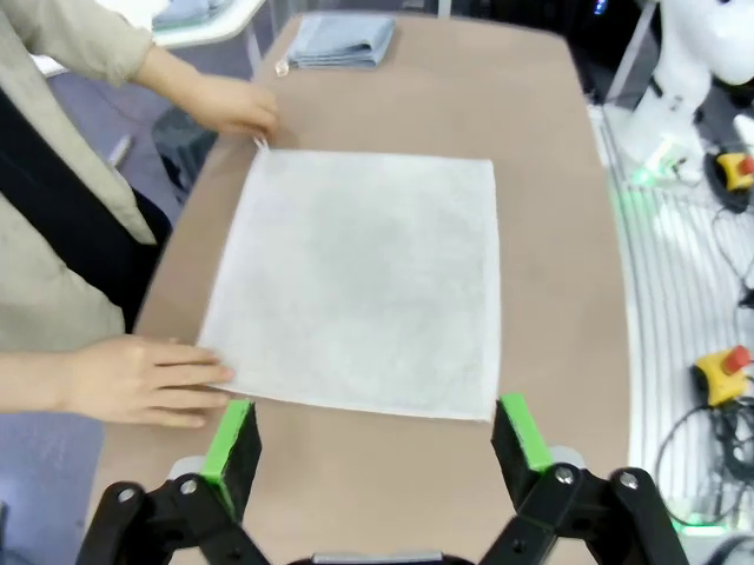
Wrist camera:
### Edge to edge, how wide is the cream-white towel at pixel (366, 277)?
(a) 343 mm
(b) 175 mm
a

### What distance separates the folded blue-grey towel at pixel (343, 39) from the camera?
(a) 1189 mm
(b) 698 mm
b

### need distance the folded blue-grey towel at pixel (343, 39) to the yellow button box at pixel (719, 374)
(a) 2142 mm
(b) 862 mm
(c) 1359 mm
b

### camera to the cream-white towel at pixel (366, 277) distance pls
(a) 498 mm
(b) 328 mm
a

